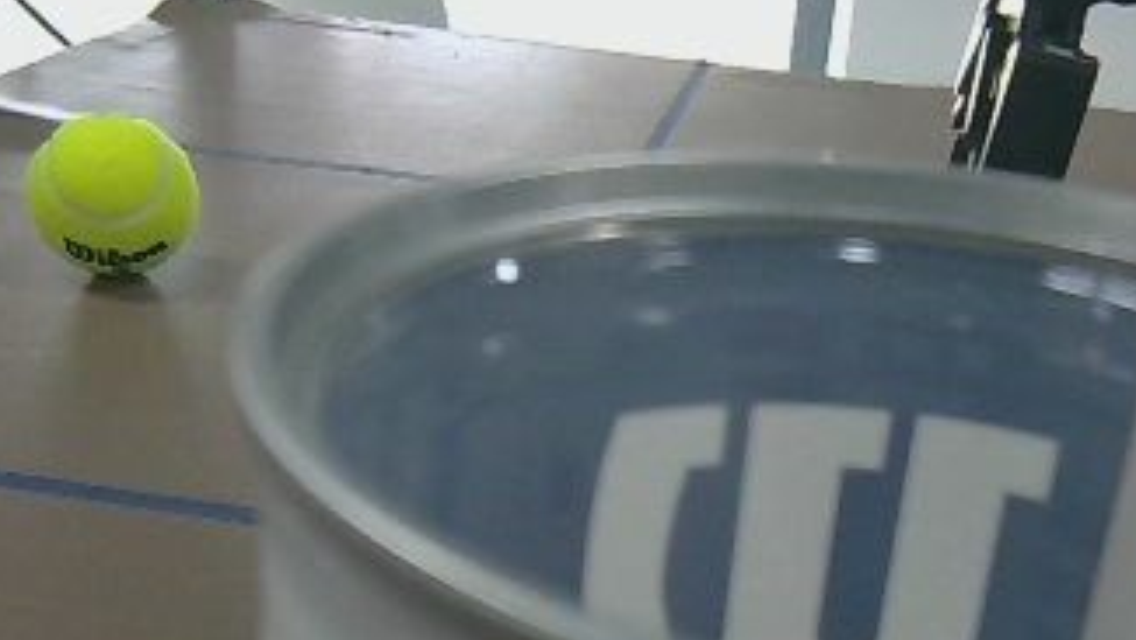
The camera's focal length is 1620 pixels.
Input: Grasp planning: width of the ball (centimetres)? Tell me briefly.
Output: About 6.7cm.
